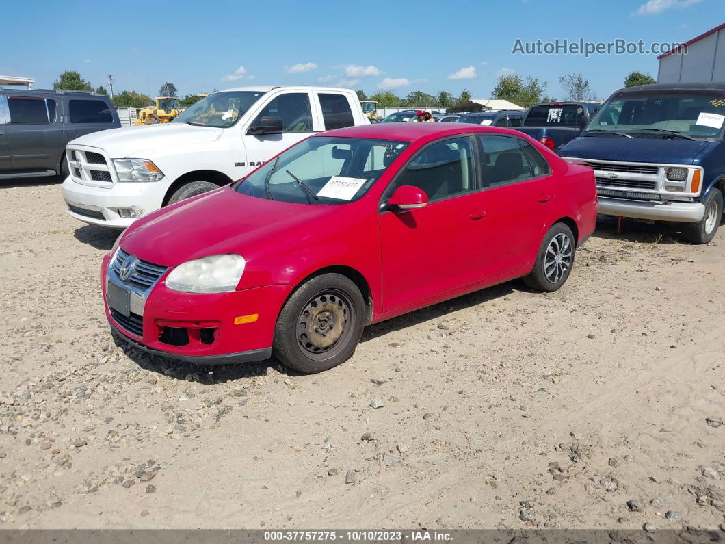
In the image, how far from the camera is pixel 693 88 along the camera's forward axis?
8.60 metres

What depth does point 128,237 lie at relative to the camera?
4.56m

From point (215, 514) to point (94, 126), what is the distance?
40.6 ft

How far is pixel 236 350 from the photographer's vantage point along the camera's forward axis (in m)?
3.92

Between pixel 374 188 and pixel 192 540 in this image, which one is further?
pixel 374 188

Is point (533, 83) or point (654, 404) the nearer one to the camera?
point (654, 404)

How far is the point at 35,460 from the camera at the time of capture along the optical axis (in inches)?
131

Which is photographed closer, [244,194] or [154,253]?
[154,253]

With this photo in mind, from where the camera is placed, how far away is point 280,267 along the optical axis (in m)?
3.92

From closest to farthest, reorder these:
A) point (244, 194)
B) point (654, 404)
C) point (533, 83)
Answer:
point (654, 404)
point (244, 194)
point (533, 83)

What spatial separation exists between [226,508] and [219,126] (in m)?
5.85

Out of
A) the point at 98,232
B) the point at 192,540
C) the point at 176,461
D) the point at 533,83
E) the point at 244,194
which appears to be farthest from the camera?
the point at 533,83

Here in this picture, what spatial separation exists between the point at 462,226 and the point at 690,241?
15.7 ft

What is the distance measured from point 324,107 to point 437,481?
632 cm

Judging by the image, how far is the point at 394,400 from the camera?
4.00m

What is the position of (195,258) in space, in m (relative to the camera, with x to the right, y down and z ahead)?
(-1.07, -0.09, 3.93)

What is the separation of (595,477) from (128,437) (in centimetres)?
261

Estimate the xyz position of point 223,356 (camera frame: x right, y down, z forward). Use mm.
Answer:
(-888, 541, 3904)

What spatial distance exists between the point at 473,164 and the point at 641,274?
2881 mm

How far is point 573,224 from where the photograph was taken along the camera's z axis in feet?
19.9

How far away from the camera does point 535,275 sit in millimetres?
5844

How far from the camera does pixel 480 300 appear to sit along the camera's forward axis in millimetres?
5863

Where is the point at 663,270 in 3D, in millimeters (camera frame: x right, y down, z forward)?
(3401, -16, 6926)
